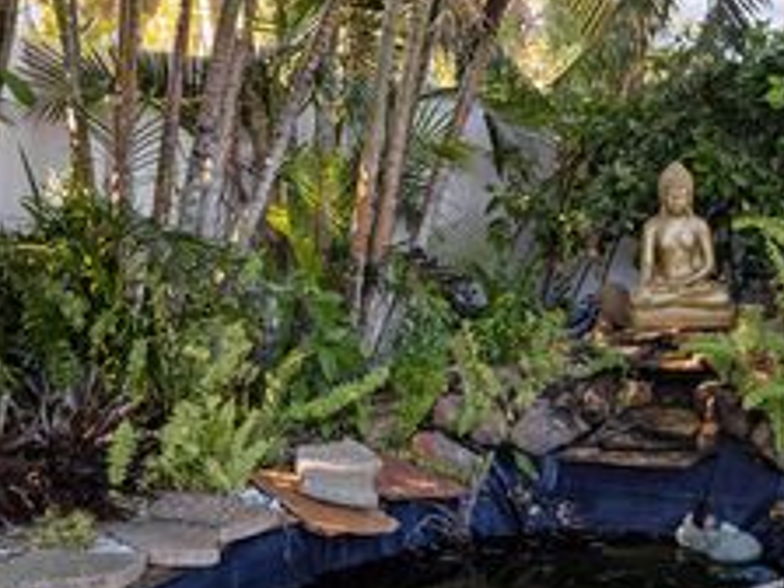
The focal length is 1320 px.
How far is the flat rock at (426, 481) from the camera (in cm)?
506.6
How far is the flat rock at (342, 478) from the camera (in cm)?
473.4
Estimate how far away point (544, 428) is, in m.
5.492
